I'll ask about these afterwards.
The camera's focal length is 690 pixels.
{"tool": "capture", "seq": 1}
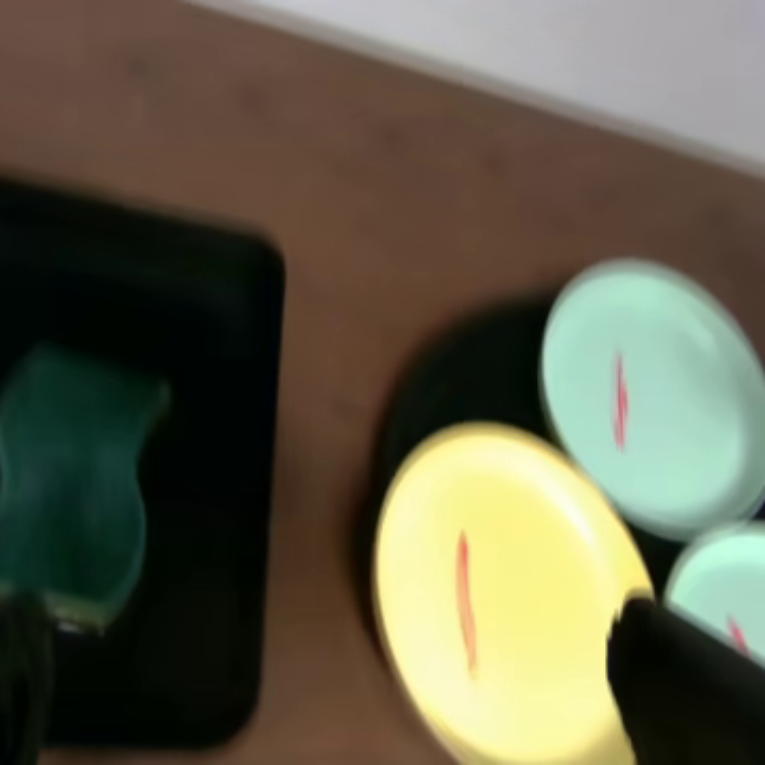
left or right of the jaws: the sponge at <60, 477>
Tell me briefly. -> left
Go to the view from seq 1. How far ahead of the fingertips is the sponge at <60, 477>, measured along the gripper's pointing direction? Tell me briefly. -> 192 mm from the fingertips.
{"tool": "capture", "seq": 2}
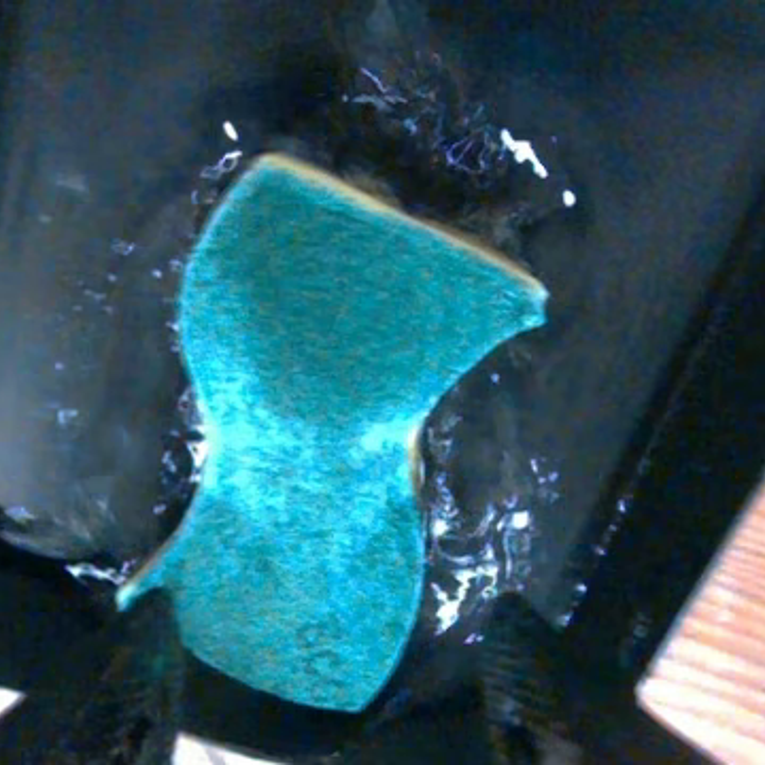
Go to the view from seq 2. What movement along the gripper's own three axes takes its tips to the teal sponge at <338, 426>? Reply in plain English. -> To get to the teal sponge at <338, 426>: 2 mm to the right, 3 mm up and 52 mm forward.
